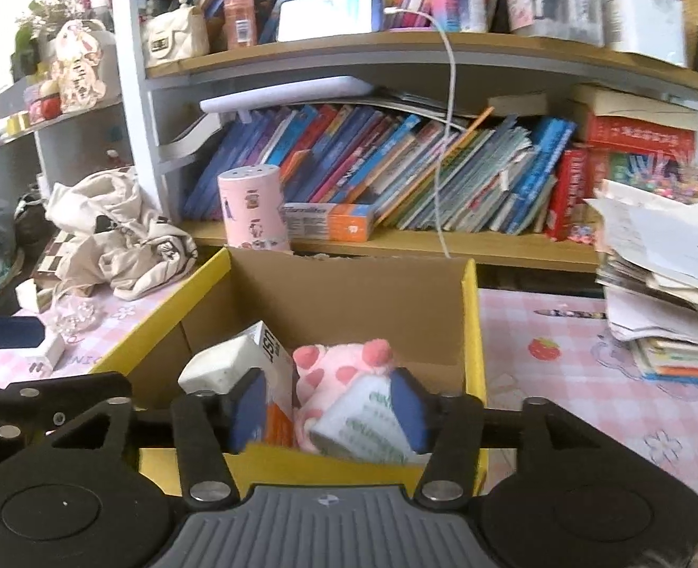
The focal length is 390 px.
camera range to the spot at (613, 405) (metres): 0.310
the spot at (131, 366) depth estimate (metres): 0.247
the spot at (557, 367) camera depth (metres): 0.368
